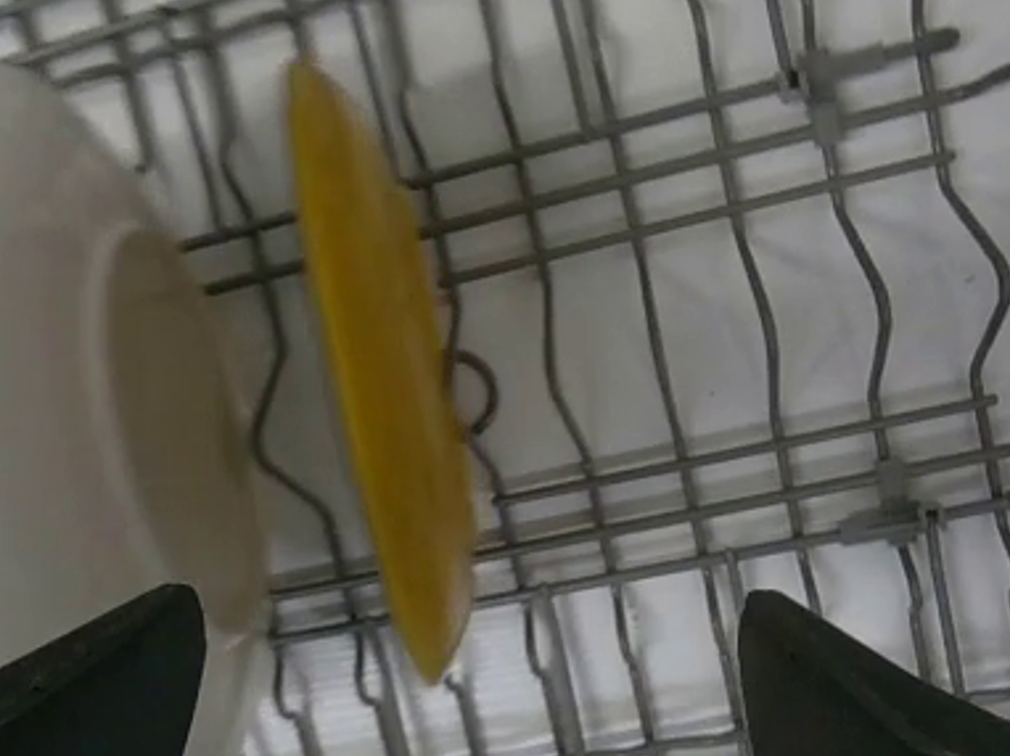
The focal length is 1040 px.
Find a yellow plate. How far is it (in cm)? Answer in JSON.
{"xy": [368, 276], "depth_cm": 19.7}
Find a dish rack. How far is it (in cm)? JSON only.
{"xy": [868, 194], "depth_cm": 29.4}
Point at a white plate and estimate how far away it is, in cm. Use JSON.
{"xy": [64, 448], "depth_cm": 19.2}
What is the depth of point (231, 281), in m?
0.326
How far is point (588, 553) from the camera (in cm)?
32.6
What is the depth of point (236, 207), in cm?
32.3
